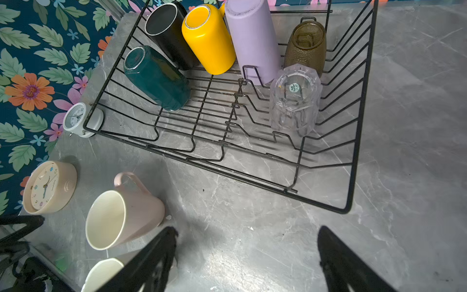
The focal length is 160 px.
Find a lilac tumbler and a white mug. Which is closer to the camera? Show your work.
Lilac tumbler: at (247, 13), depth ≈ 21.8 cm
White mug: at (125, 213), depth ≈ 24.7 cm
Depths: 21.8 < 24.7
Closer: lilac tumbler
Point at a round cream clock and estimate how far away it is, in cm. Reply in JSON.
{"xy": [51, 185], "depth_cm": 41.8}
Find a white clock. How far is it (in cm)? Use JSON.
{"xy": [76, 114], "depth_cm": 45.7}
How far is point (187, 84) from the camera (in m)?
0.378
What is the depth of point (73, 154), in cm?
47.2
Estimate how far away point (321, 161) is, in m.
0.292
